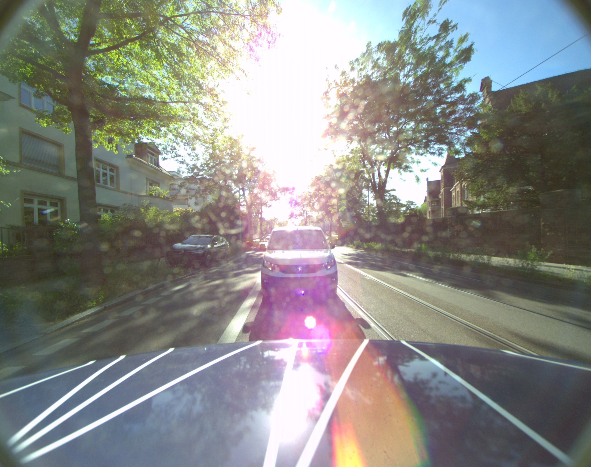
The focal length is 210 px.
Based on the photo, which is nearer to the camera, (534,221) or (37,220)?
(534,221)

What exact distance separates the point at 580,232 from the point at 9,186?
79.0ft

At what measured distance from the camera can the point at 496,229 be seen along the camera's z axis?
33.8 feet

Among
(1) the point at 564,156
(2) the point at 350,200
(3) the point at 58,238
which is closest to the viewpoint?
(3) the point at 58,238

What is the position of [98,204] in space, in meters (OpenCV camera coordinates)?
(-13.97, -2.19, 14.66)

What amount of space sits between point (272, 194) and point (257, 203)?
12.2 ft

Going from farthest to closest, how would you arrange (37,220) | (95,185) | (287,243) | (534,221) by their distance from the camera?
(95,185) > (37,220) > (534,221) > (287,243)

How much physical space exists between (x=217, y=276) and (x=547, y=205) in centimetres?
1346

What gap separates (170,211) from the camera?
21.4 m

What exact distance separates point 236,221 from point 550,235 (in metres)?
29.0

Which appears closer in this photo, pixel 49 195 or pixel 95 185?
pixel 49 195

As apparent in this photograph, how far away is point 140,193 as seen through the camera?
742 inches

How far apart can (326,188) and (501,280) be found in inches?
971

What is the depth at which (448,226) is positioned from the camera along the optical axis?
43.9 feet

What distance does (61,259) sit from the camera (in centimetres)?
753

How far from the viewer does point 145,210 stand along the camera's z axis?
60.5ft

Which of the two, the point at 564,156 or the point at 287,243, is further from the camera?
the point at 564,156

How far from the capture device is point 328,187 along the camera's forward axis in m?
24.9

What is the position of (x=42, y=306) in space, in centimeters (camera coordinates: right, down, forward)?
(-532, 148, 434)

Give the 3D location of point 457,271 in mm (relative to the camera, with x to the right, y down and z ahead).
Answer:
(6405, 1406, 8274)

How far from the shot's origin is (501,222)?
10.1m

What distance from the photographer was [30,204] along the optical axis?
510 inches

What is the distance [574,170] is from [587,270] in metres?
6.84
